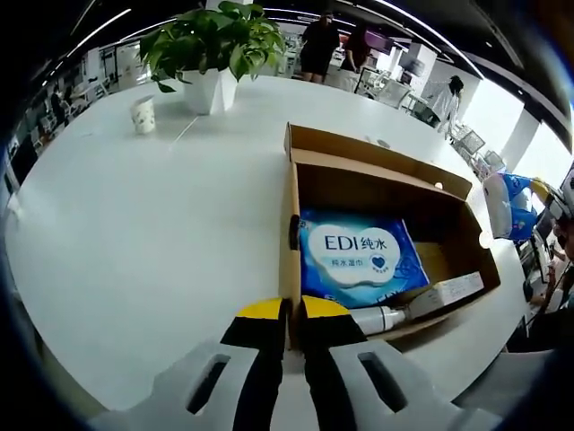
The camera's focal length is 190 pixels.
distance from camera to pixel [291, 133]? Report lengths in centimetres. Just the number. 29.9
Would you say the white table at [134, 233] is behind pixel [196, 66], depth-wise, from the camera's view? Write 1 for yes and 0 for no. 0
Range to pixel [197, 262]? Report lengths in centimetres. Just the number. 18.6
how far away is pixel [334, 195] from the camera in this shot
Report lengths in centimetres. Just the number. 20.8
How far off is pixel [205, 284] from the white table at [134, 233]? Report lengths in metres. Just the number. 0.129
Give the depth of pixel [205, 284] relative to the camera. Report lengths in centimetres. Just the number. 17.3
